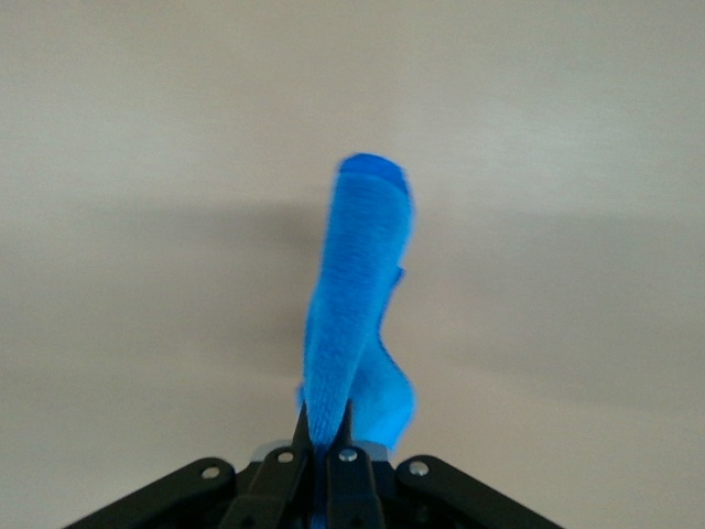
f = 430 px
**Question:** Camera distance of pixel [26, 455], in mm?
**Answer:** 493 mm

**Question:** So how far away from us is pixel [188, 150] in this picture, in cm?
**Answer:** 40.6 cm

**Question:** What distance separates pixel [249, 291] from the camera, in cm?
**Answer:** 41.9 cm

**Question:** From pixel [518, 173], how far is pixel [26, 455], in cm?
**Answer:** 61.6 cm

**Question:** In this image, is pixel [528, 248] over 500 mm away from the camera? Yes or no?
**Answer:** no

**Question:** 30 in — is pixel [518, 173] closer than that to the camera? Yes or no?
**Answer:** yes

